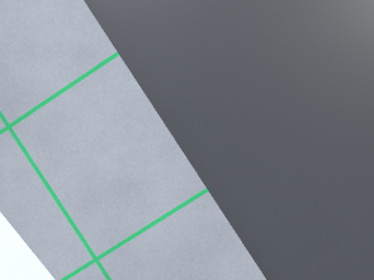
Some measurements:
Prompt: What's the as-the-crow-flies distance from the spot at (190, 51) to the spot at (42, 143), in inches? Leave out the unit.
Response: 2.3

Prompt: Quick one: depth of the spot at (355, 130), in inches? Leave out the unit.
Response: 6.9

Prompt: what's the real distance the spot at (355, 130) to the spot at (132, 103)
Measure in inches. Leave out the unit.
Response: 2.9

